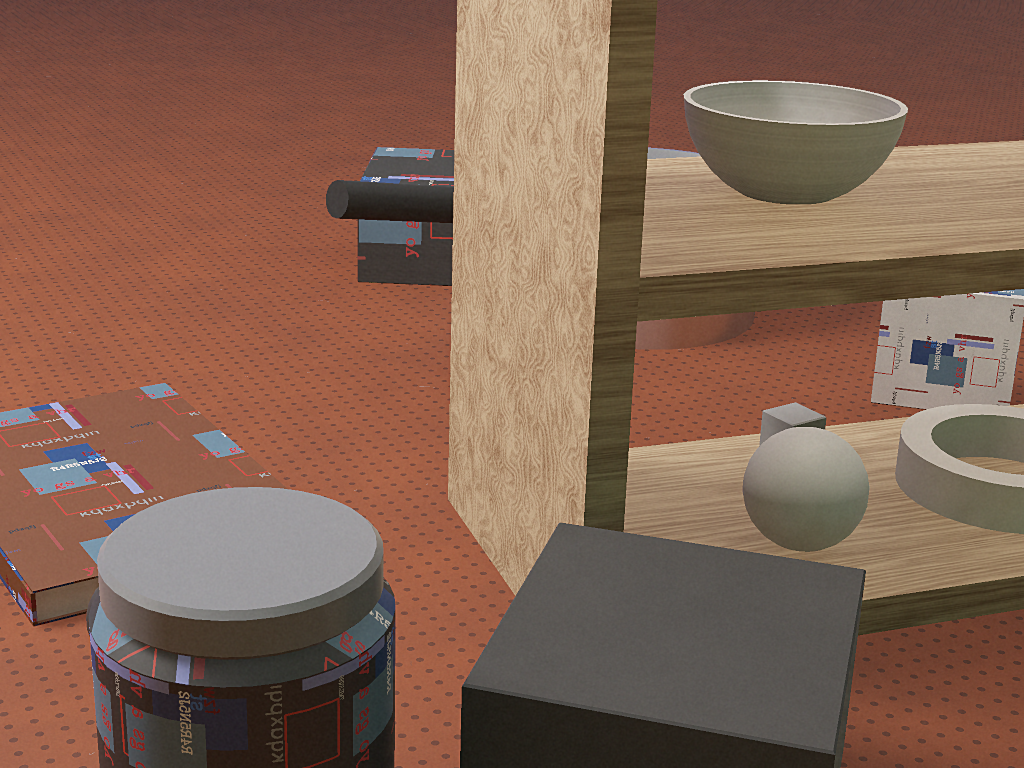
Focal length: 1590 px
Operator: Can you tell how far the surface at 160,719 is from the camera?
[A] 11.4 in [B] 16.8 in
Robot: B
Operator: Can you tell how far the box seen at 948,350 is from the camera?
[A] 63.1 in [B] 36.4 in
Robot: B
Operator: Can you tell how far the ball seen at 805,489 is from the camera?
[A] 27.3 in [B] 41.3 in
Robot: A
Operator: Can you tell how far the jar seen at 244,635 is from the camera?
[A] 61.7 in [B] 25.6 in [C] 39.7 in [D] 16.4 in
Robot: D
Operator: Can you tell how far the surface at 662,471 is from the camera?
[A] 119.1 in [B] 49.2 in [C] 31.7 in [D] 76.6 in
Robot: C
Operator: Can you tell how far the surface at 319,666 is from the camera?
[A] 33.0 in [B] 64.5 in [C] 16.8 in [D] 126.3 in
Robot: C
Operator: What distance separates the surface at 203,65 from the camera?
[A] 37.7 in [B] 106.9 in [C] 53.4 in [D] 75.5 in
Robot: D
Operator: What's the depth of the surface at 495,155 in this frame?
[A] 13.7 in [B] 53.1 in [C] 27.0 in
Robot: C
